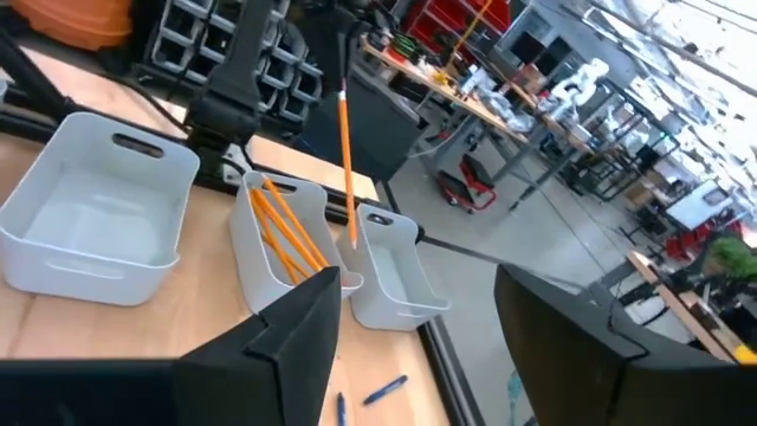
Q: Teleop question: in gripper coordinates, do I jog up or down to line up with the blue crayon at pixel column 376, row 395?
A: Down.
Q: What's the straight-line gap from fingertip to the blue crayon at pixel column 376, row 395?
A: 0.444 m.
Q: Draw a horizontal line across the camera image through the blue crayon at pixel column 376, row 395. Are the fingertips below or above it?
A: Above.
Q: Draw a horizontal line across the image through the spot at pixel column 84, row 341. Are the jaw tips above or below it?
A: Above.
